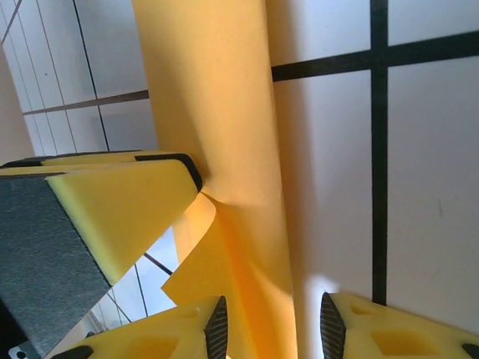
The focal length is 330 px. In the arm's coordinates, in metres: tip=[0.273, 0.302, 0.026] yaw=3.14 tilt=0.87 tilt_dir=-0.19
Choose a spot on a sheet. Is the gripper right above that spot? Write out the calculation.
Sheet: at (213, 86)
Spot straight below the gripper: (310, 290)
Gap right in the image ≈ -0.038 m
Gap up in the image ≈ 0.060 m
Image right, in the arm's axes = (cos(yaw), sin(yaw)) = (cos(3.14), sin(3.14)) = (-1.000, 0.002)
Image up, in the arm's axes = (-sin(yaw), cos(yaw)) = (-0.002, -1.000)
Move = gap right · image right + gap up · image up = -0.038 · (-1.000, 0.002) + 0.060 · (-0.002, -1.000) = (0.038, -0.060) m
Target = tip + move = (0.273, 0.302) + (0.038, -0.060) = (0.311, 0.242) m
Distance to move = √(0.038² + (-0.060)²) = 0.071 m
Lined up (within 0.02 m)? 0.071 ≥ 0.02, so no
